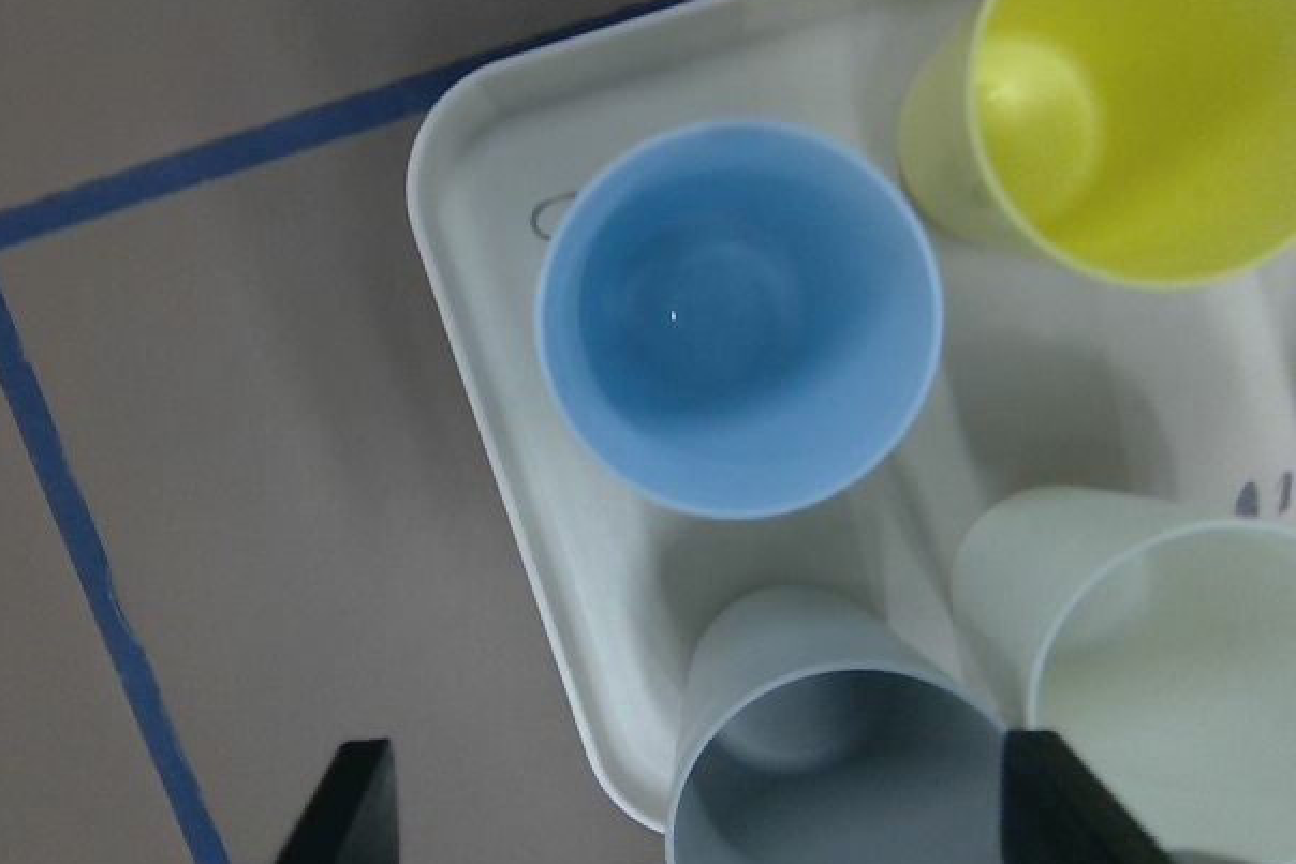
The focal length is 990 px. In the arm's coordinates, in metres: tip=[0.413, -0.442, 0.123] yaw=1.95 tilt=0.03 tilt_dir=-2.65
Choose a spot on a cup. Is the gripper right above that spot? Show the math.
Cup: at (1097, 127)
Spot straight below the gripper: (665, 574)
Offset right in the image ≈ 0.109 m
Offset up in the image ≈ 0.116 m
Image right, in the arm's axes = (cos(yaw), sin(yaw)) = (cos(1.95), sin(1.95)) = (-0.370, 0.929)
Image up, in the arm's axes = (-sin(yaw), cos(yaw)) = (-0.929, -0.370)
Move = offset right × image right + offset up × image up = 0.109 × (-0.370, 0.929) + 0.116 × (-0.929, -0.370) = (-0.148, 0.058) m
Target = tip + move = (0.413, -0.442) + (-0.148, 0.058) = (0.265, -0.384) m
Length of the move = √((-0.148)² + 0.058²) = 0.159 m
Lined up (within 0.02 m)? 0.159 ≥ 0.02, so no
